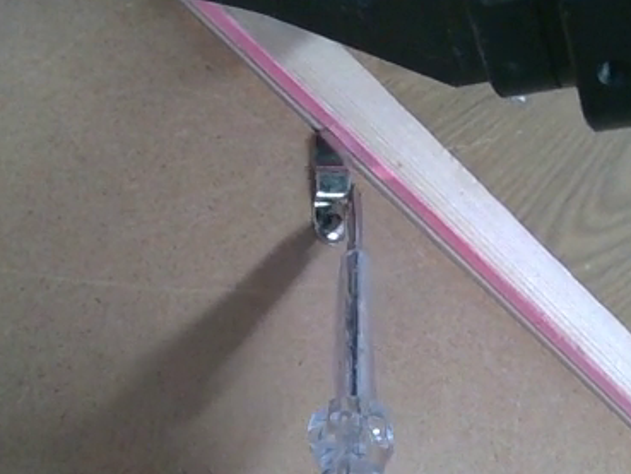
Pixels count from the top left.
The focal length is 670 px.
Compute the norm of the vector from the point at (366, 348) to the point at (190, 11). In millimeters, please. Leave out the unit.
84
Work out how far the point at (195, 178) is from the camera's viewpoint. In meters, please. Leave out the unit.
0.147
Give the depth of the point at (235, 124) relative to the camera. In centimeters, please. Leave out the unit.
15.3
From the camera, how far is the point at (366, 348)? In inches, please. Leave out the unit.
5.9
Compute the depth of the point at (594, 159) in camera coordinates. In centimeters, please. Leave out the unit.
19.0
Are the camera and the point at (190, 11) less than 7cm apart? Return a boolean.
False
